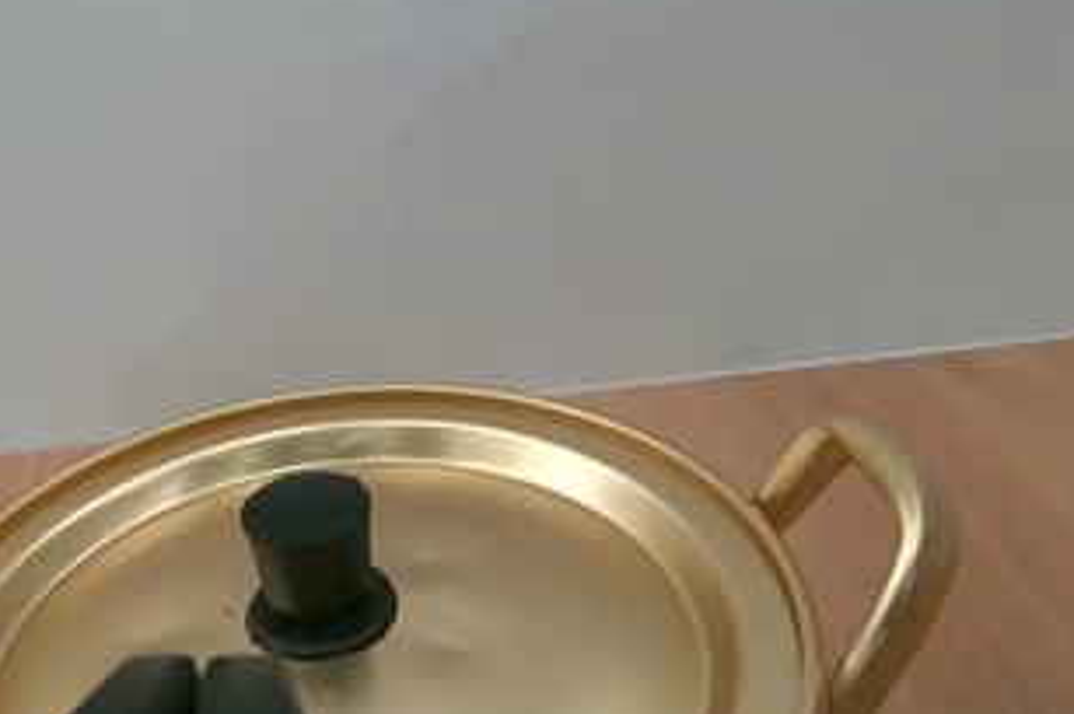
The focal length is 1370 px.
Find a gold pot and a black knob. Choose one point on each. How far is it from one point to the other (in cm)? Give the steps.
Gold pot: at (596, 712), depth ≈ 20.8 cm
Black knob: at (323, 600), depth ≈ 22.5 cm
Difference across the image ≈ 4.4 cm
Depth difference = 22.5 - 20.8 = 1.7 cm
Straight-line distance = √(difference across the image² + depth difference²) = √(4.4² + 1.7²) = 4.7 cm
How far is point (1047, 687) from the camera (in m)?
0.308
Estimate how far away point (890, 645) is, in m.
0.226
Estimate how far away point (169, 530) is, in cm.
27.8
